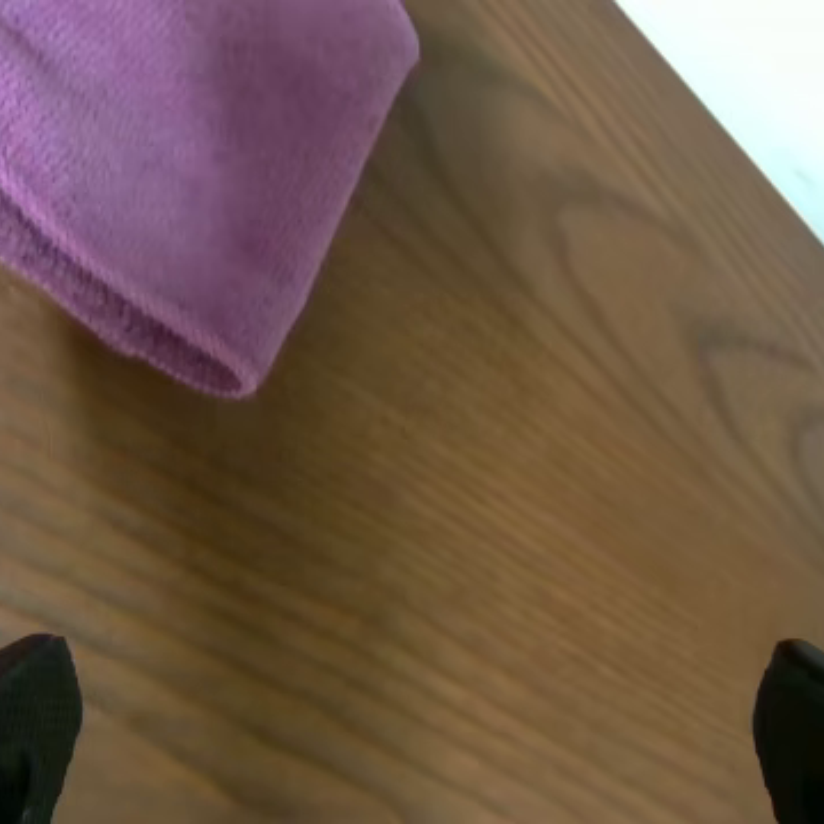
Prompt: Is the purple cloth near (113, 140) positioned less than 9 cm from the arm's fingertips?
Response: no

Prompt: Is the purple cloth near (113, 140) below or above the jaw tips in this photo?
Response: above

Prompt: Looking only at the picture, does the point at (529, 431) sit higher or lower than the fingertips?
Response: higher

